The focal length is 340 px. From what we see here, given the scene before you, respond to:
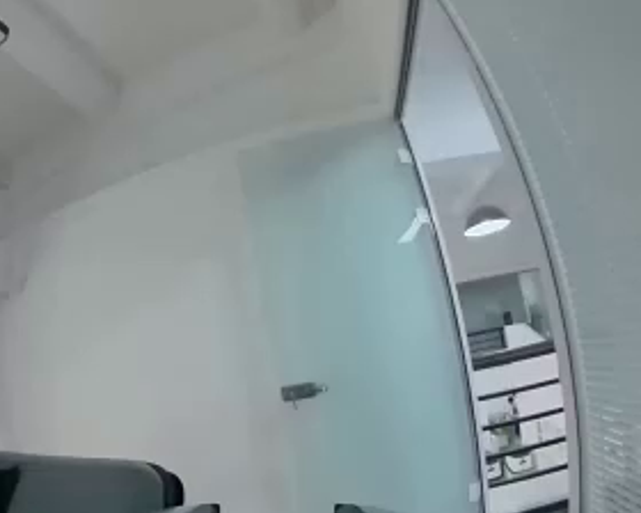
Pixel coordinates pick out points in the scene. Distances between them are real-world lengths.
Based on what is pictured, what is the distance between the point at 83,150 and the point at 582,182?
2.776 m

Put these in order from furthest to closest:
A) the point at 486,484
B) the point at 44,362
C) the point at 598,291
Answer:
1. the point at 44,362
2. the point at 486,484
3. the point at 598,291

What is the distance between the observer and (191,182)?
6.400 ft

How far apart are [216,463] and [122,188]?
175.4 cm

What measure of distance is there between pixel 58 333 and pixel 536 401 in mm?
2981

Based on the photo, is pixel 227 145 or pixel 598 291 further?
pixel 227 145

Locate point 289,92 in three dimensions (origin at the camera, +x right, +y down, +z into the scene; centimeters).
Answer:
(-17.2, -100.1, 209.3)

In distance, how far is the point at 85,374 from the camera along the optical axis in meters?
1.712

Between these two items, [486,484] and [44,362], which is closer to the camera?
[486,484]

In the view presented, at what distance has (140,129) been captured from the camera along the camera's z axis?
2.167 metres

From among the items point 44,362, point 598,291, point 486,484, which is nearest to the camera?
point 598,291

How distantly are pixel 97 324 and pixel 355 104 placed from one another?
78.28 inches

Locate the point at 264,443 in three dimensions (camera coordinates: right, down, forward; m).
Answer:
(-0.269, 0.914, 1.518)

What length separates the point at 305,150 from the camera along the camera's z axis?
1.903 m

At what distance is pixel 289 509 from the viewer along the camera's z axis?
4.678ft

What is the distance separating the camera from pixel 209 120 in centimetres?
210.0

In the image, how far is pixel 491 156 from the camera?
222.1 cm

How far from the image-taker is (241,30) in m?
2.329

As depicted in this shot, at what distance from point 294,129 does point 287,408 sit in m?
1.510

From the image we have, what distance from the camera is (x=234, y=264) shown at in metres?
1.771

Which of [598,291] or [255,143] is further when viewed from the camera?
[255,143]

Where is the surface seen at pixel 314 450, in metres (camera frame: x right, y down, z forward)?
(-0.014, 0.920, 1.483)

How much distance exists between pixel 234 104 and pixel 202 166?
47.0cm
